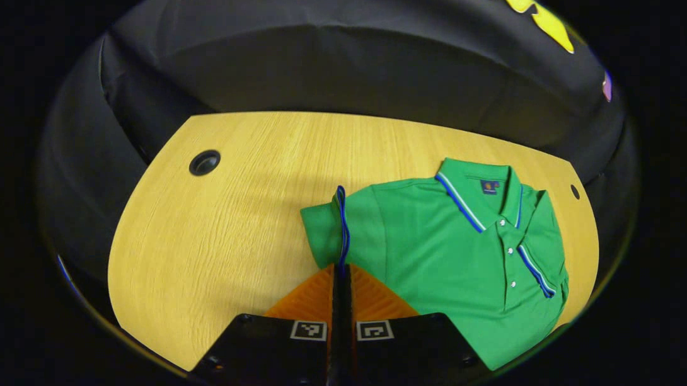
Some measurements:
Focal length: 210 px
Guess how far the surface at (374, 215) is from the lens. 22.0 centimeters
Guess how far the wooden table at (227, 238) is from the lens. 18.7 centimeters
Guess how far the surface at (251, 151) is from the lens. 26.7 centimeters
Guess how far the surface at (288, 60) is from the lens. 23.3 centimeters
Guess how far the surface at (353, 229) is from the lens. 20.8 centimeters
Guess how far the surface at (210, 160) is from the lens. 25.2 centimeters
